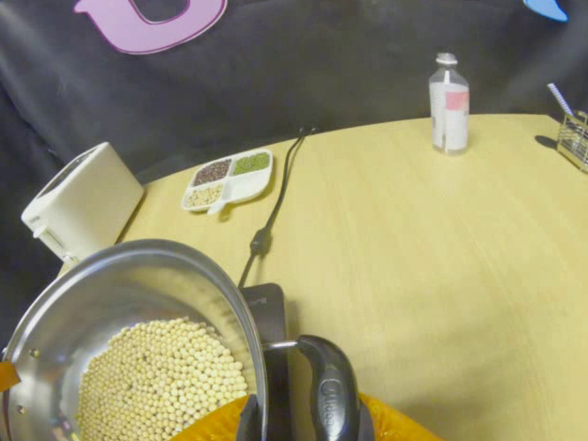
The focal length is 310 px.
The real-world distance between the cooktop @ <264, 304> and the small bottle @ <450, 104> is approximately forty-one centimetres.
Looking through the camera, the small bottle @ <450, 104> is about thirty-eight centimetres away.
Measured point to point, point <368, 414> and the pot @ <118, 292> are twenty-three centimetres apart.
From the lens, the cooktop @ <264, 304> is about twenty-five centimetres away.
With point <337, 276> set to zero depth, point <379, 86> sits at twenty-two centimetres.
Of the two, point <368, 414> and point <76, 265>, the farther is point <76, 265>.
